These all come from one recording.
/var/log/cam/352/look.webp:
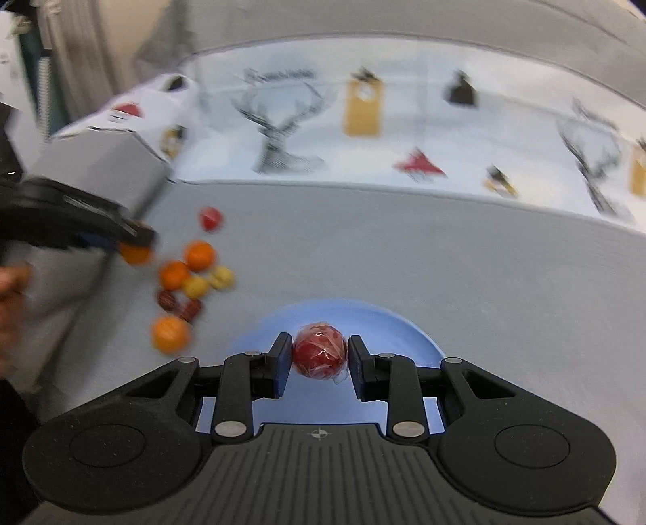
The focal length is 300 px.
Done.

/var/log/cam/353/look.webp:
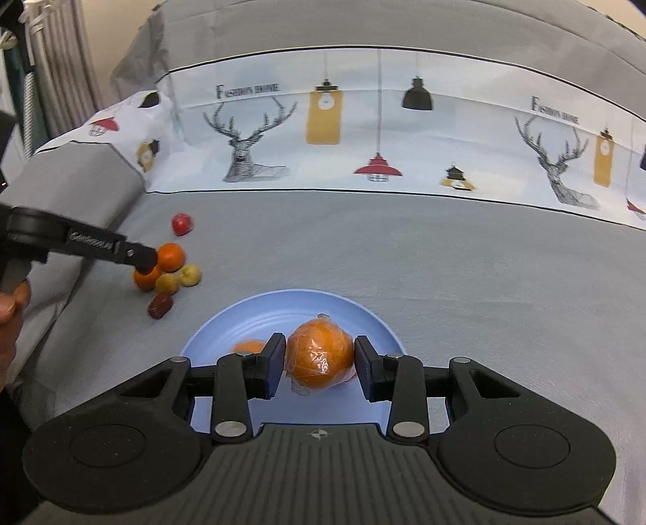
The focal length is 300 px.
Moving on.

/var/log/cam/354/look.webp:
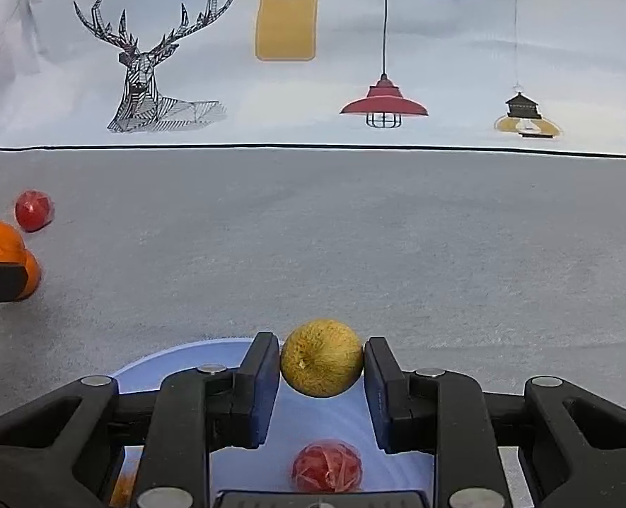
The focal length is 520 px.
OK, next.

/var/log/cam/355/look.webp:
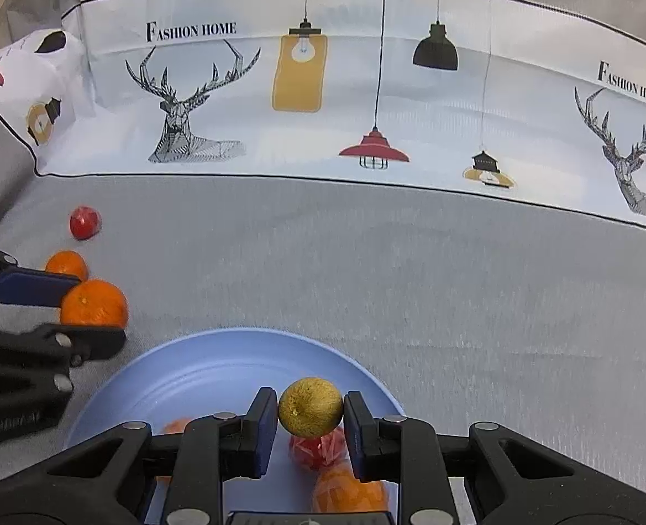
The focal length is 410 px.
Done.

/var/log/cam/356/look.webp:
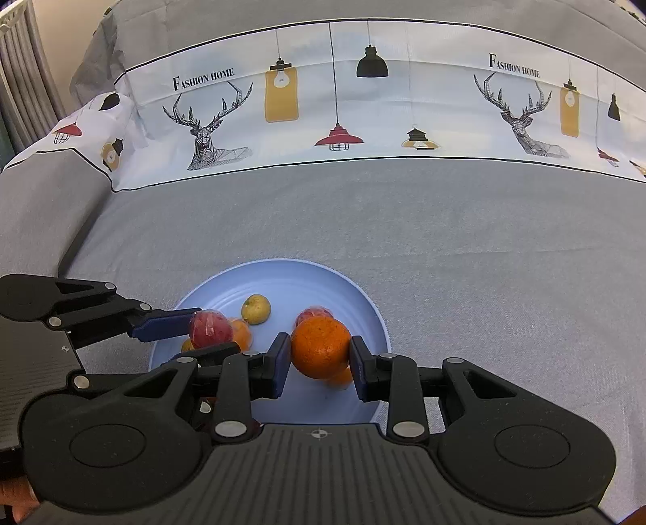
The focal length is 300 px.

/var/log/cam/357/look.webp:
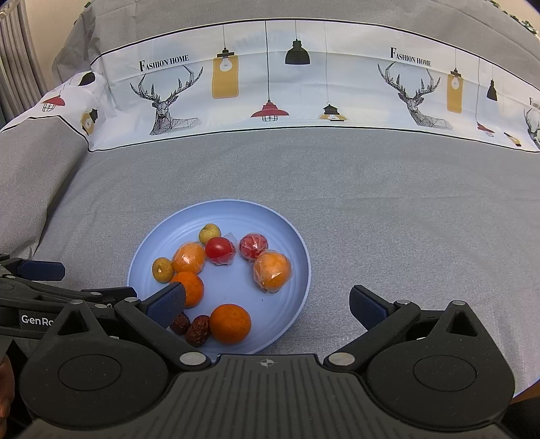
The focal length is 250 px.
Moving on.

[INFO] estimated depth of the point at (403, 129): 0.478 m.
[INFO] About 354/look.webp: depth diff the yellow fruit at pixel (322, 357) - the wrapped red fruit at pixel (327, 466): -0.079 m.
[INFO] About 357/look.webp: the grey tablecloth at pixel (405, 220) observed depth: 0.313 m.
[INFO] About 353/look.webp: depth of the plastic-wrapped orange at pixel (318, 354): 0.136 m.
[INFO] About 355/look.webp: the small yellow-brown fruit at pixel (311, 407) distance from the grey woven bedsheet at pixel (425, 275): 0.221 m.
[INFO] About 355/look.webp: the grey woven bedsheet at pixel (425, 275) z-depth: 0.334 m.
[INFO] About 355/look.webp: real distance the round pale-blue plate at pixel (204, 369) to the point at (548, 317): 0.268 m.
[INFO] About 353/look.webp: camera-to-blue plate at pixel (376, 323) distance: 0.264 m.
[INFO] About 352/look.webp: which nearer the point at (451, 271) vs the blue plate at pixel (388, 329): The blue plate at pixel (388, 329).
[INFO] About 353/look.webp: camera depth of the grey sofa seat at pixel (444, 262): 0.339 m.
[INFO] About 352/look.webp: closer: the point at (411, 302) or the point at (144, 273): The point at (411, 302).
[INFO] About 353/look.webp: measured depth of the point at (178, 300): 0.328 m.
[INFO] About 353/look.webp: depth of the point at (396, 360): 0.101 m.
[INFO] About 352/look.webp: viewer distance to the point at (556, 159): 0.403 m.
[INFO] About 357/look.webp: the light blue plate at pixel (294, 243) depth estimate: 0.282 m.
